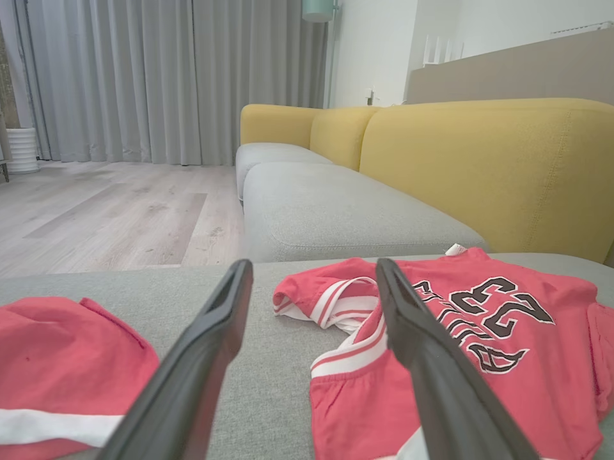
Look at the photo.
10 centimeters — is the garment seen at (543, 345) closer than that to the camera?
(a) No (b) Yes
(a)
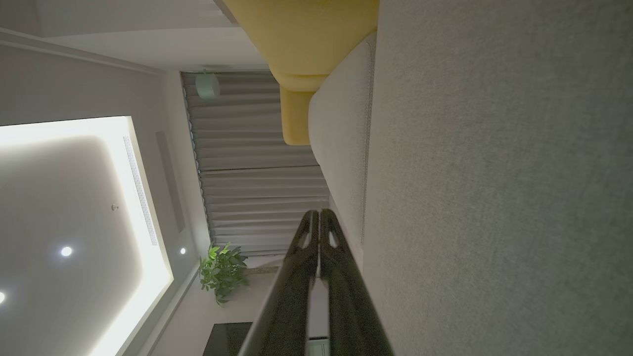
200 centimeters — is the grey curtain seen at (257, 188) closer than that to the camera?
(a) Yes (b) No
(b)
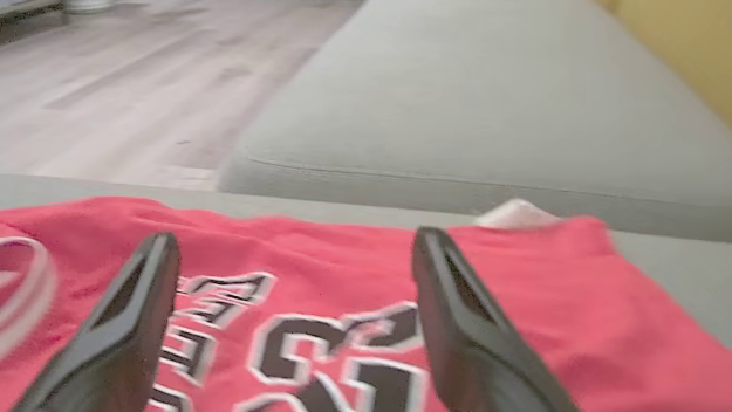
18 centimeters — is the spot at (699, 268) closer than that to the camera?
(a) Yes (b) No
(b)
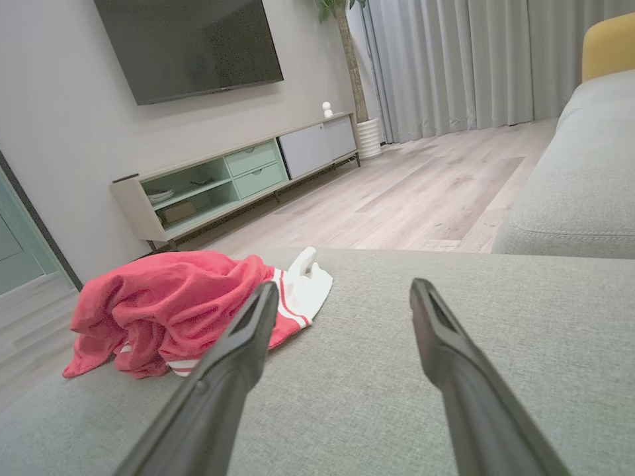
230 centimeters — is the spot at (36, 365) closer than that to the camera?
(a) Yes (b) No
(a)
